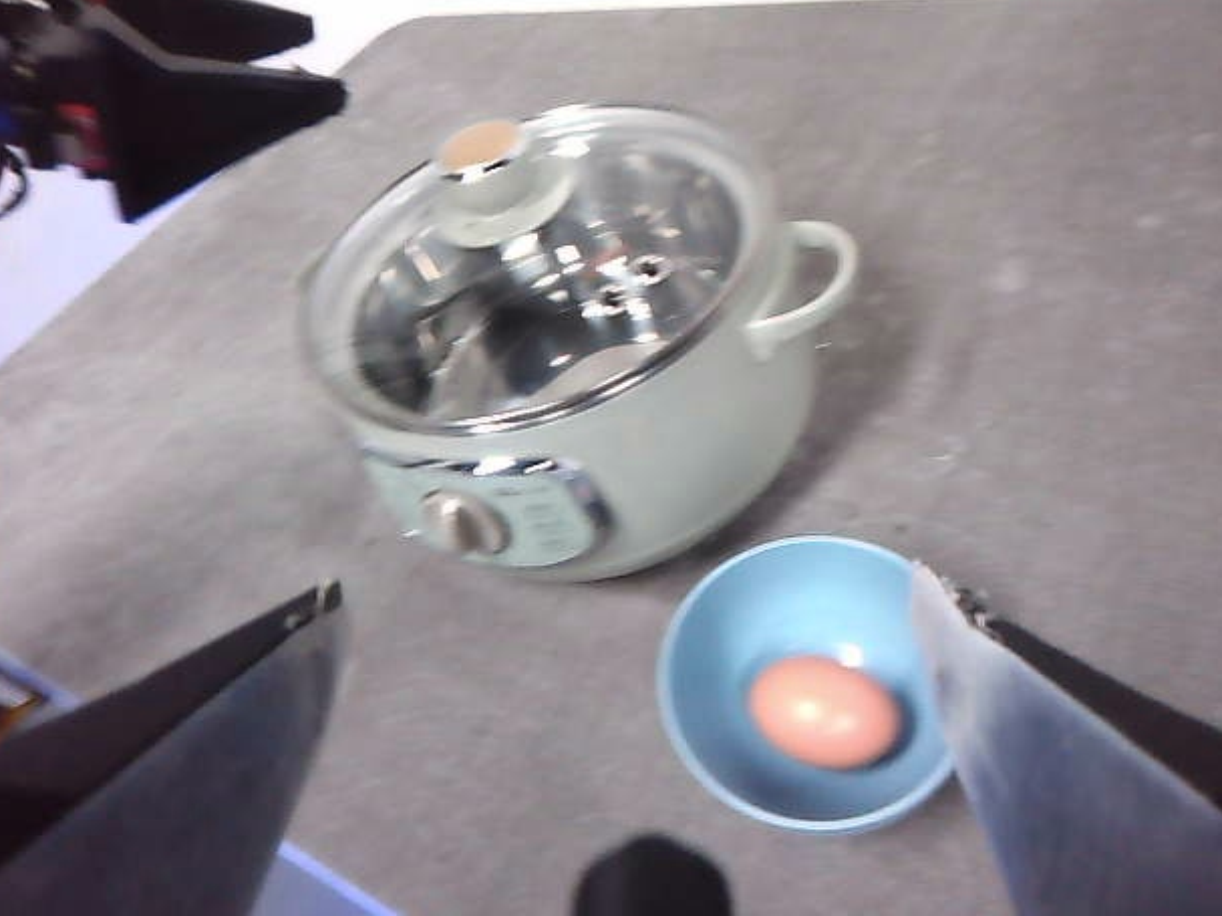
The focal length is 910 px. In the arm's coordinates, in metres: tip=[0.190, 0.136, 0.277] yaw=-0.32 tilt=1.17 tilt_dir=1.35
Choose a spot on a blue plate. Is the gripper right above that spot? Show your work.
Blue plate: pixel (707, 755)
Going straight down, the gripper lands: below the picture
Offset right in the picture: about -0.024 m
Offset up in the picture: about 0.085 m
Picture right, in the arm's axes = (cos(yaw), sin(yaw)) = (cos(-0.32), sin(-0.32)) = (0.949, -0.315)
Picture up, in the arm's axes = (-sin(yaw), cos(yaw)) = (0.315, 0.949)
Move = offset right * picture right + offset up * picture up = -0.024 * (0.949, -0.315) + 0.085 * (0.315, 0.949) = (0.004, 0.088) m
Target = tip + move = (0.190, 0.136) + (0.004, 0.088) = (0.194, 0.224) m
Length of the move = sqrt(0.004^2 + 0.088^2) = 0.088 m
Lined up (within 0.02 m)? 0.088 >= 0.02, so no
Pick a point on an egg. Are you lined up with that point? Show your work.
Egg: pixel (828, 707)
Going straight down, the gripper lands: below the picture
Offset right in the picture: about 0.025 m
Offset up in the picture: about 0.099 m
Picture right, in the arm's axes = (cos(yaw), sin(yaw)) = (cos(-0.32), sin(-0.32)) = (0.949, -0.315)
Picture up, in the arm's axes = (-sin(yaw), cos(yaw)) = (0.315, 0.949)
Move = offset right * picture right + offset up * picture up = 0.025 * (0.949, -0.315) + 0.099 * (0.315, 0.949) = (0.055, 0.086) m
Target = tip + move = (0.190, 0.136) + (0.055, 0.086) = (0.245, 0.222) m
Length of the move = sqrt(0.055^2 + 0.086^2) = 0.102 m
Lined up (within 0.02 m)? 0.102 >= 0.02, so no
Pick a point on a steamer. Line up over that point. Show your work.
Steamer: pixel (645, 455)
Going straight down, the gripper lands: below the picture
Offset right in the picture: about -0.034 m
Offset up in the picture: about 0.191 m
Picture right, in the arm's axes = (cos(yaw), sin(yaw)) = (cos(-0.32), sin(-0.32)) = (0.949, -0.315)
Picture up, in the arm's axes = (-sin(yaw), cos(yaw)) = (0.315, 0.949)
Move = offset right * picture right + offset up * picture up = -0.034 * (0.949, -0.315) + 0.191 * (0.315, 0.949) = (0.028, 0.192) m
Target = tip + move = (0.190, 0.136) + (0.028, 0.192) = (0.218, 0.328) m
Length of the move = sqrt(0.028^2 + 0.192^2) = 0.194 m
Lined up already (within 0.02 m)? 0.194 >= 0.02, so no
